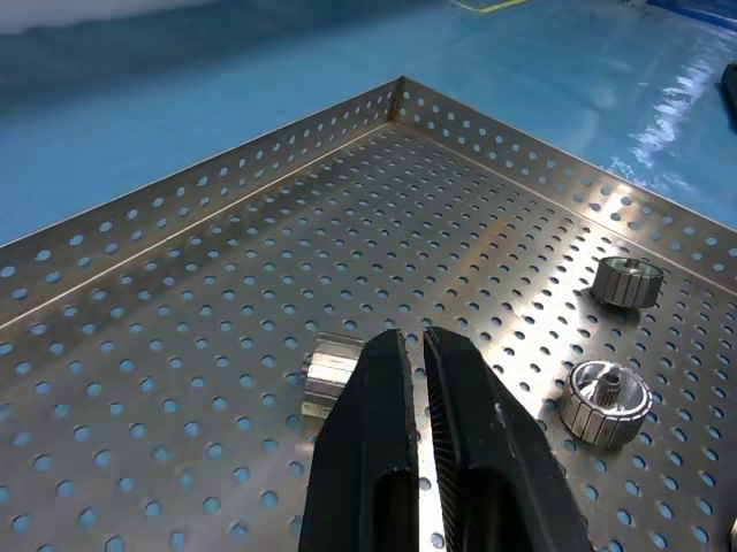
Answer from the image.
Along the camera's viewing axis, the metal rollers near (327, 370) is 18.7 cm out.
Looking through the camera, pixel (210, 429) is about 19.7 cm away.
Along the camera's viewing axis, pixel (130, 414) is 19.5 cm out.
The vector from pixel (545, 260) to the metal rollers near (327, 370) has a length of 19.1 cm.
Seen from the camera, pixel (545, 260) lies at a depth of 31.0 cm.
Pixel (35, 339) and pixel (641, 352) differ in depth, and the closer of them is pixel (35, 339).
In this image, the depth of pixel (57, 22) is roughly 43.6 cm.
